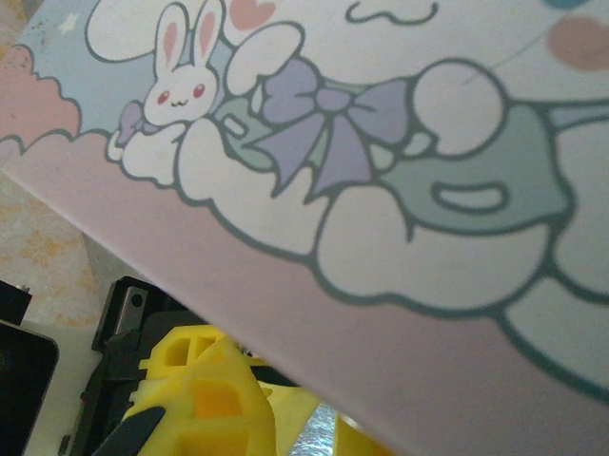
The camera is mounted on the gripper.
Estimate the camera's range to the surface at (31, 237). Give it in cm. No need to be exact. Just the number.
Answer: 57
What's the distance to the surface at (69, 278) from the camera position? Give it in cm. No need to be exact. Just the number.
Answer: 61
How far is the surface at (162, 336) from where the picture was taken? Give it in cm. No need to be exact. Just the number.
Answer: 14
